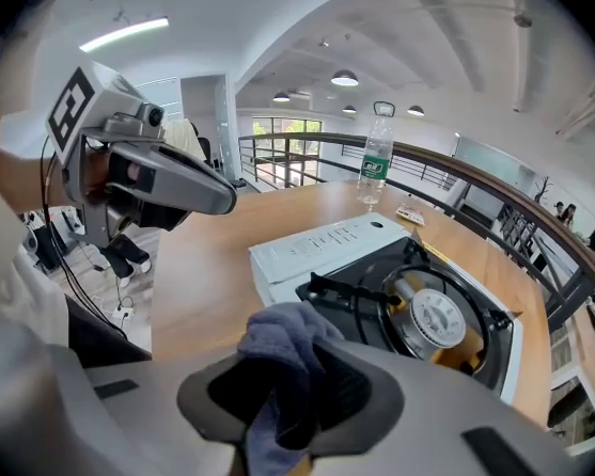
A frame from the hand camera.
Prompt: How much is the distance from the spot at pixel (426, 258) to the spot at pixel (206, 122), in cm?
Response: Best guess: 517.3 cm.

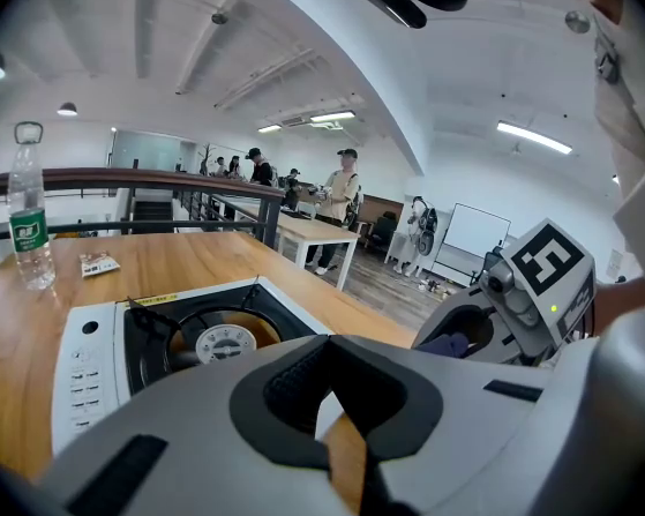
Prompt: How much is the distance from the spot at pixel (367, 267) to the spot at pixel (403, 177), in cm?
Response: Best guess: 235.9 cm.

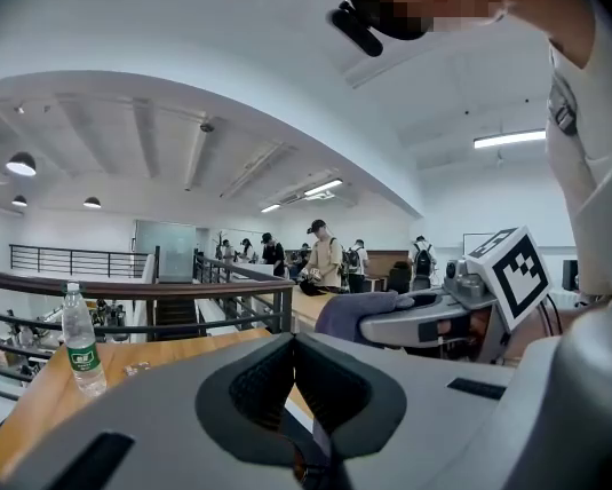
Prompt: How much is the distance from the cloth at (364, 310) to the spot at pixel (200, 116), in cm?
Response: Best guess: 314.8 cm.

